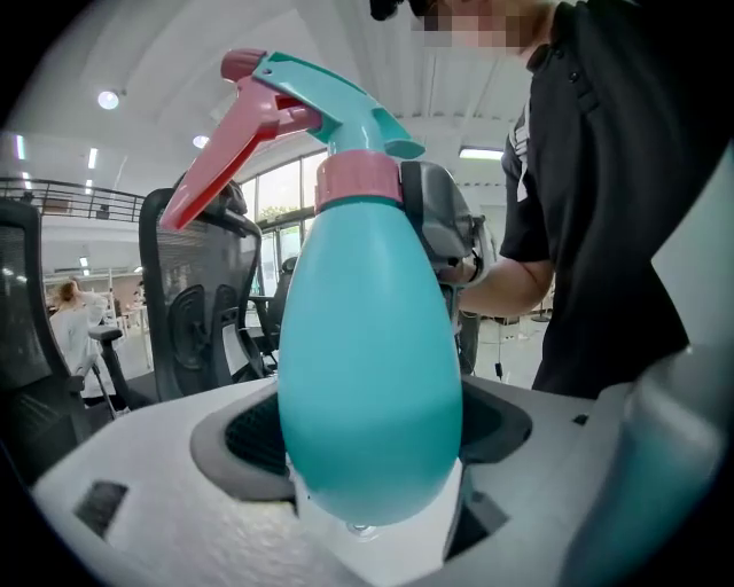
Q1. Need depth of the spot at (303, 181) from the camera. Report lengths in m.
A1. 4.01 meters

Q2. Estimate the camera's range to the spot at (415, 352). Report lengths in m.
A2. 0.07 meters

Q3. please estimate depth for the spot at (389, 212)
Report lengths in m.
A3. 0.08 meters

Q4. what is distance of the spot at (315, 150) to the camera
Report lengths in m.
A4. 3.81 meters

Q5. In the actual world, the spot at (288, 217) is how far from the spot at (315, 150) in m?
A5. 1.99 meters

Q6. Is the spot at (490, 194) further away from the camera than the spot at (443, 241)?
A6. yes

